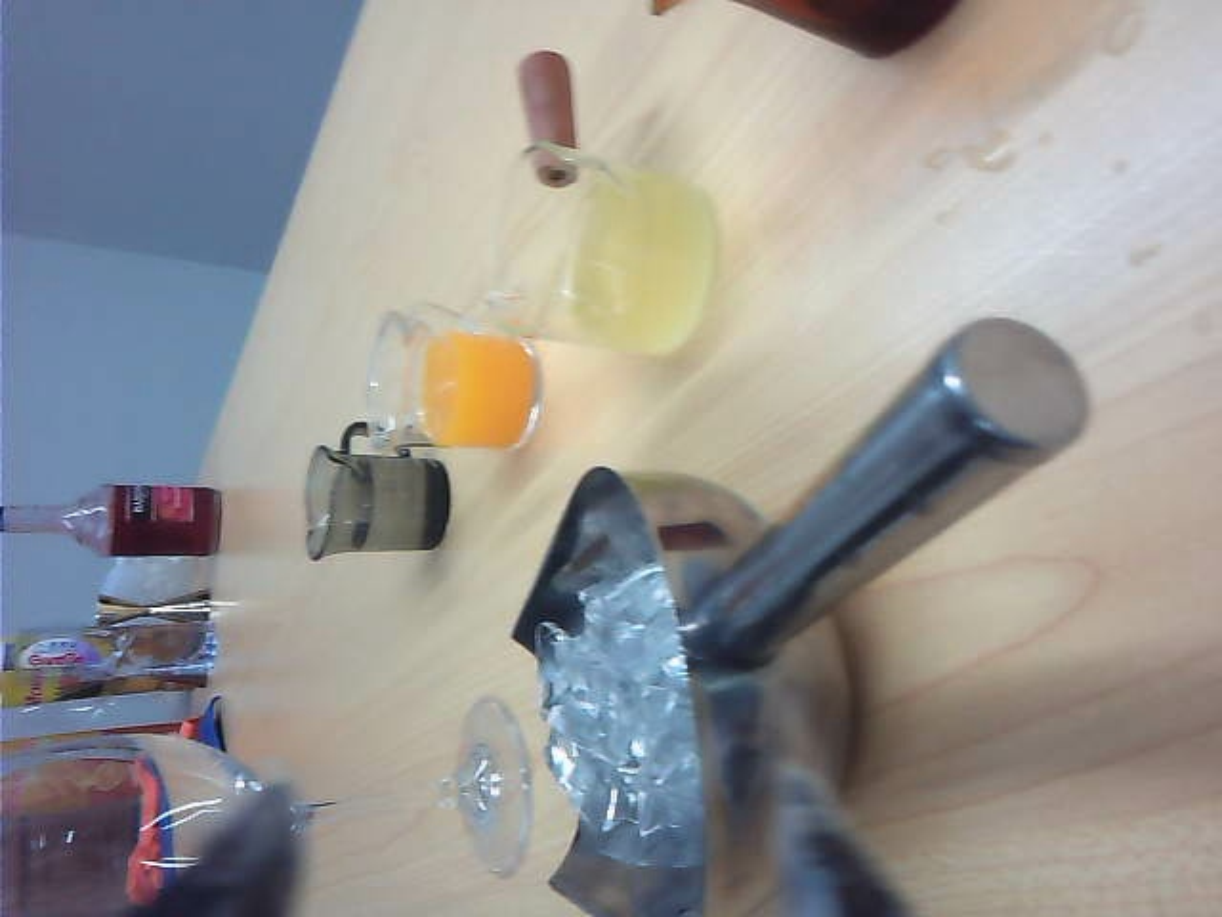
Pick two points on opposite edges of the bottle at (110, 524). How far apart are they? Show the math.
Real span ≈ 8.5 cm
Edge pixels: (110, 486), (110, 554)
Span in pixels = 554 - 486 = 68 px
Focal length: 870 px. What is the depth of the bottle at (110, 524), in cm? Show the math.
Depth = focal length · real span / span in pixels = 870 · 8.5 / 68 = 108.8 cm
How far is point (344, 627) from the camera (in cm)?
61.8
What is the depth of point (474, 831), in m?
0.407
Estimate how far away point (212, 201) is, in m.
2.449
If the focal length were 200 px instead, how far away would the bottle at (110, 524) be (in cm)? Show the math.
Depth = focal length · real span / span in pixels = 200 · 8.5 / 68 = 25.0 cm
